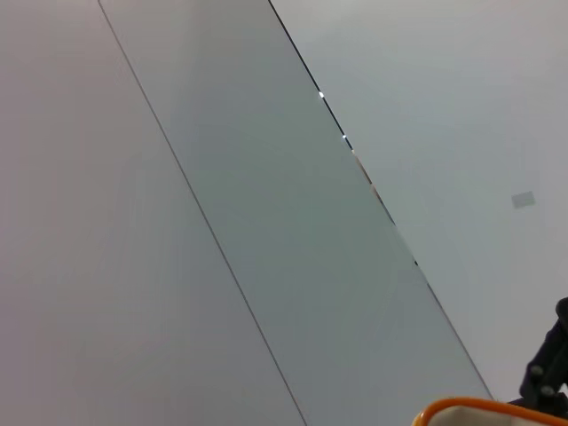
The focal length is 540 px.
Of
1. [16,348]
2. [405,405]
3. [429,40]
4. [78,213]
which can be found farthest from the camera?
[429,40]

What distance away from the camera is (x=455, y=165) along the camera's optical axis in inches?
35.27

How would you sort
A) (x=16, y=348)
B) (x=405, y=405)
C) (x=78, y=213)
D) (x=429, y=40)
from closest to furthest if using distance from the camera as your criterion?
(x=16, y=348) → (x=78, y=213) → (x=405, y=405) → (x=429, y=40)

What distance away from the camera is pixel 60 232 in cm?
46.7

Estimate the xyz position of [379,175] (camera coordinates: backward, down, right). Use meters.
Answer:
(-0.935, -0.070, 0.175)

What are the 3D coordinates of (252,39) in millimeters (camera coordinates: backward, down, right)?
(-772, -250, -36)

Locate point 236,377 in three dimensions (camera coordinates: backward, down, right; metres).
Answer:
(-0.540, 0.161, -0.041)

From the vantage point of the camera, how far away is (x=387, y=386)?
0.706m

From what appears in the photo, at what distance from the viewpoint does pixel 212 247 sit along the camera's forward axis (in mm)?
583

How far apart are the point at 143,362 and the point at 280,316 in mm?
189

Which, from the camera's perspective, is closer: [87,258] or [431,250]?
[87,258]

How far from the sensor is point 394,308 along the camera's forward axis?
799 mm

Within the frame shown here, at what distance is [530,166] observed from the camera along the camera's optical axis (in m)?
0.857

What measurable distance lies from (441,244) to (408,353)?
0.725 ft

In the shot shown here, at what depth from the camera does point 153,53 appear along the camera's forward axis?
0.619m

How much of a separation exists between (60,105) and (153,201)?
124mm

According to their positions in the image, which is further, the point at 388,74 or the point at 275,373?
the point at 388,74

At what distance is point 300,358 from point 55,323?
28.1cm

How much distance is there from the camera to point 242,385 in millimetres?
541

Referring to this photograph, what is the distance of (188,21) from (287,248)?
31.1cm

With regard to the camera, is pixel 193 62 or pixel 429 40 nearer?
pixel 193 62

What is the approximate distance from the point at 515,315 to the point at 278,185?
0.463 meters

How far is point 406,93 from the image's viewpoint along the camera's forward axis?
0.909 meters
